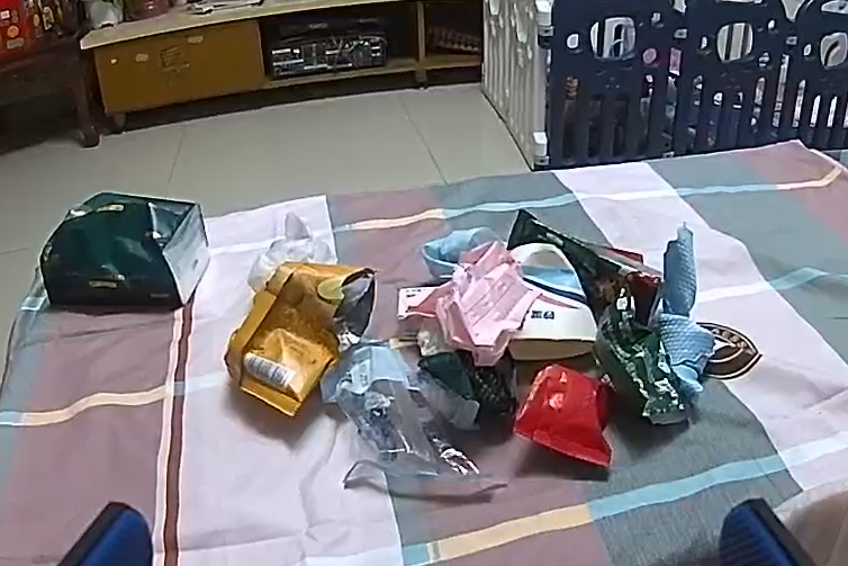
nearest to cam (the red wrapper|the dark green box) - the red wrapper
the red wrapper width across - 0.06 metres
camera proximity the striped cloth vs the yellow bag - the striped cloth
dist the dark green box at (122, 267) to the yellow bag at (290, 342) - 0.22 metres
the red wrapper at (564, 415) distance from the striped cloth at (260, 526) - 0.21 metres
